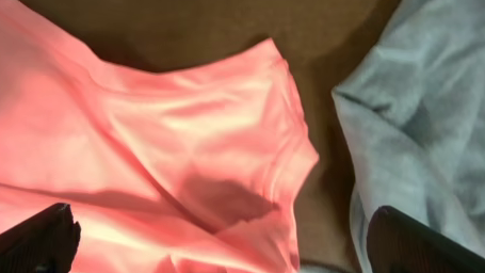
Q1. In order to align with the pink fabric at column 29, row 127, should the arm translate left or right?
A1. left

Q2. how far r the fingers from the pale grey-blue garment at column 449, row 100
[mm] No need to be exact.
A2. about 159 millimetres

Q3. Does the TCP fall short of the pink fabric at column 29, row 127 after 80 millimetres along its heading?
A3. yes

